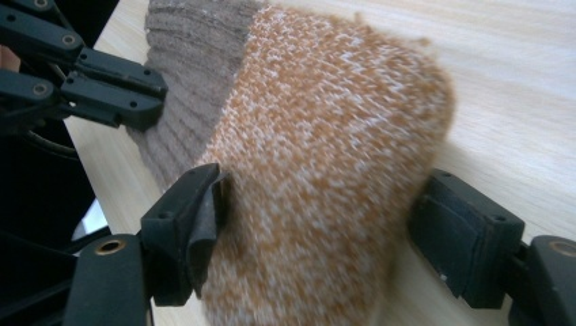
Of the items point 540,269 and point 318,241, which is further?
point 318,241

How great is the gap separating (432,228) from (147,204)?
183 mm

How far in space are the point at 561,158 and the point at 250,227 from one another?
0.311ft

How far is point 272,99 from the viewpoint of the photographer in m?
0.095

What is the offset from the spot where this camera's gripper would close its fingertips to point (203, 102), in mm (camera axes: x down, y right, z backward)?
(-35, -48, -26)

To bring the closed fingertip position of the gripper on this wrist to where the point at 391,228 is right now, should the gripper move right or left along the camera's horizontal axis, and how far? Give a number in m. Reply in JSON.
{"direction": "right", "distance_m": 0.018}

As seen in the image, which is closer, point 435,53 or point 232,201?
point 232,201

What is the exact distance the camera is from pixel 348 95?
0.082 meters

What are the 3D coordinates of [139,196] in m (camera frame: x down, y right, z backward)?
(0.024, -0.106, -0.211)

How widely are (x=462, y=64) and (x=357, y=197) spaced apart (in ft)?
0.248

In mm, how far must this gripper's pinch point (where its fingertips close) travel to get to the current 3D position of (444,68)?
68

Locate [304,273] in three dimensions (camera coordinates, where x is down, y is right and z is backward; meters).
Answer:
(0.029, 0.005, -0.078)

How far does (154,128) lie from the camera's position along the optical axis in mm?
170

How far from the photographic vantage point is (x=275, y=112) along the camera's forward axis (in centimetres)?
9.3

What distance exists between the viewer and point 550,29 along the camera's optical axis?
3.87 inches

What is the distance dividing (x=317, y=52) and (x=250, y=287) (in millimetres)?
73

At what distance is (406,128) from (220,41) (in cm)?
10.2

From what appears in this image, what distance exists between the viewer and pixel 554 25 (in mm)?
98

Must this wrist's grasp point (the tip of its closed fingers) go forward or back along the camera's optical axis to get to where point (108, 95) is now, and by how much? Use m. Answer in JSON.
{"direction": "forward", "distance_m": 0.020}

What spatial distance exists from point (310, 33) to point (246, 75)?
2.7 cm

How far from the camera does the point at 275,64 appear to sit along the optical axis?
9.8 cm

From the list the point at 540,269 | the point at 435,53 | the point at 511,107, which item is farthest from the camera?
the point at 435,53

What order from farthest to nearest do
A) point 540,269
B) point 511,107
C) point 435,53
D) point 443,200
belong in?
point 435,53 > point 511,107 > point 443,200 > point 540,269

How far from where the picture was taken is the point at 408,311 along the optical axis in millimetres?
99

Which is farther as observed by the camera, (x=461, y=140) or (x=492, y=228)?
(x=461, y=140)

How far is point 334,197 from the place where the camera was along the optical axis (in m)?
0.077

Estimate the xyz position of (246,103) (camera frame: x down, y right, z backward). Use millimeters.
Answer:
(-20, -14, -100)
